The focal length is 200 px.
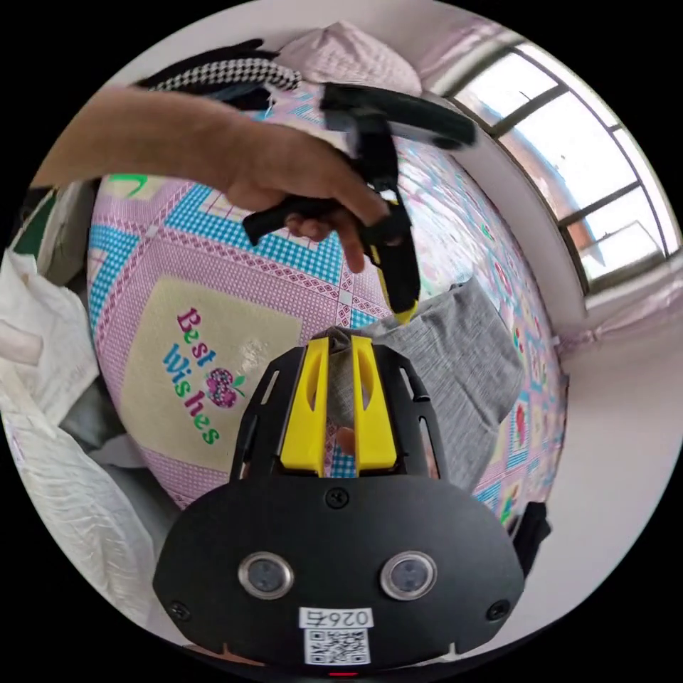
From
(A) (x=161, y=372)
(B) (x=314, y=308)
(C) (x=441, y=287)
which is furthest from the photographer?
(C) (x=441, y=287)

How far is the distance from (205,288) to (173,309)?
0.042 m

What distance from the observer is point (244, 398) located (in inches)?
7.50

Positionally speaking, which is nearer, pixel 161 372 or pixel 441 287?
pixel 161 372

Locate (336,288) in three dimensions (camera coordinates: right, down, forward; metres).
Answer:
(-0.002, -0.079, 0.265)

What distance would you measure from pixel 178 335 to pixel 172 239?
0.130 m

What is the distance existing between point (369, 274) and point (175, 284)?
264 millimetres

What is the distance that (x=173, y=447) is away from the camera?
0.148 m

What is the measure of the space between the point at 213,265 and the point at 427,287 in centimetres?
37.4

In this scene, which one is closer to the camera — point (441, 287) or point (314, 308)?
point (314, 308)

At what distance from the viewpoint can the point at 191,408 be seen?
16.5cm

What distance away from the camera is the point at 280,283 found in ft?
0.762

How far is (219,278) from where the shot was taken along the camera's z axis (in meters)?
0.202

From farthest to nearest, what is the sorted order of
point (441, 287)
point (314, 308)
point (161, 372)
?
point (441, 287), point (314, 308), point (161, 372)

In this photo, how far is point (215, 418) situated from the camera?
0.572 feet

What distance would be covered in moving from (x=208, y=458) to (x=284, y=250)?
26.0 centimetres

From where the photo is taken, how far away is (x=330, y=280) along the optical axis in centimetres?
26.3

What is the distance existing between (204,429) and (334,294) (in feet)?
0.722

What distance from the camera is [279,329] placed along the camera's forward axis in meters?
0.222

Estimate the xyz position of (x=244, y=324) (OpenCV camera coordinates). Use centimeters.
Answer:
(-10.3, -2.5, 20.6)

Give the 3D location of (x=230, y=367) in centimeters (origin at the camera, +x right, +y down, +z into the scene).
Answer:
(-11.2, 2.1, 19.2)

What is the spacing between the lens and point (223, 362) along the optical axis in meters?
0.189

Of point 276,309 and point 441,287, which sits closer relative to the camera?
point 276,309
